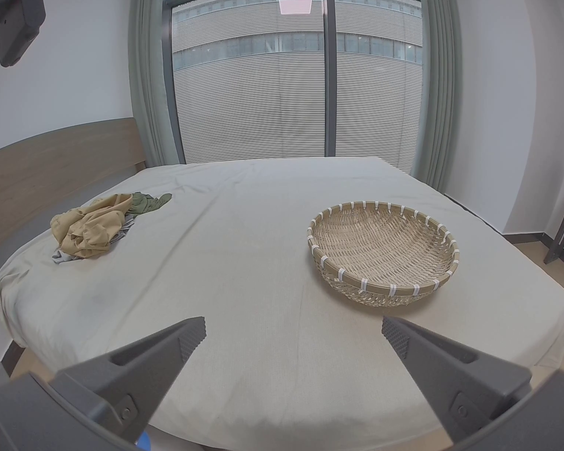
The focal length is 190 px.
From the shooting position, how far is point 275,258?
395 millimetres

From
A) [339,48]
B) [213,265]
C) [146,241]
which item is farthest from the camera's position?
[339,48]

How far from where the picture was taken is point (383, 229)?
1.346 feet

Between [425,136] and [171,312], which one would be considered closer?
[171,312]

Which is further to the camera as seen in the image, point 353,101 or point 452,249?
point 353,101

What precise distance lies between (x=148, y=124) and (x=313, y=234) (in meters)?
1.800

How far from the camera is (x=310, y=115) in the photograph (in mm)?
1530

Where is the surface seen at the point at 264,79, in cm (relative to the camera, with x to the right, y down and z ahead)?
(-16.5, -125.3, 139.4)

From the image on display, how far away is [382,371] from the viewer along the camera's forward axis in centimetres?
18.1

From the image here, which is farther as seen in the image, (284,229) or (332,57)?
(332,57)

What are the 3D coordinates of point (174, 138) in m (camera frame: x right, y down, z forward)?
(-0.986, -0.785, 1.518)

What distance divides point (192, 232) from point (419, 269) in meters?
0.552

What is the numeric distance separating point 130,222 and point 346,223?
70.8 cm

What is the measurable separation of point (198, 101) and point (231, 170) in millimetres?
1026

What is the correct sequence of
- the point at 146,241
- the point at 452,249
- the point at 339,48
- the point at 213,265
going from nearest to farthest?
the point at 452,249 → the point at 213,265 → the point at 146,241 → the point at 339,48

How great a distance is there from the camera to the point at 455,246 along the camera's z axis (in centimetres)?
24.4

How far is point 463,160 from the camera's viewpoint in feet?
3.816

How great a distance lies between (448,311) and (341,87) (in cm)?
168.9

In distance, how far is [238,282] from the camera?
1.124 ft

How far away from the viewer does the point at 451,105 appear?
42.14 inches

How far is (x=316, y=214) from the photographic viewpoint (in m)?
0.554

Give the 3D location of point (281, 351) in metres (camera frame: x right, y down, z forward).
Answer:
(-0.002, 0.166, 0.225)

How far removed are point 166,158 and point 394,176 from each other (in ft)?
5.829
